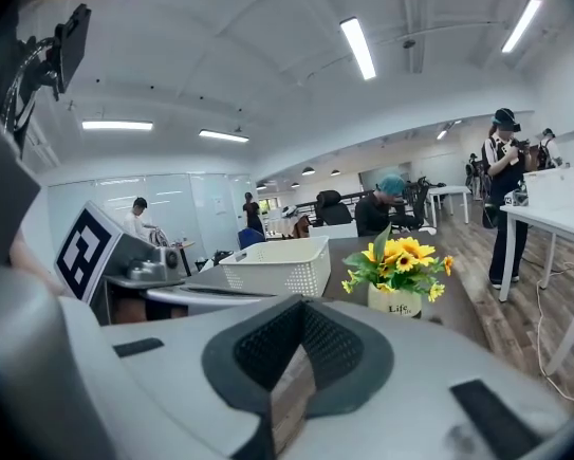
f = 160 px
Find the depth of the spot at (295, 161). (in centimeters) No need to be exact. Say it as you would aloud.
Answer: four hundred fourteen centimetres
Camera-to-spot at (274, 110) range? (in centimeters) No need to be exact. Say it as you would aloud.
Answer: three hundred fifty centimetres
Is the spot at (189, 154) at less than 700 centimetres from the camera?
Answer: yes
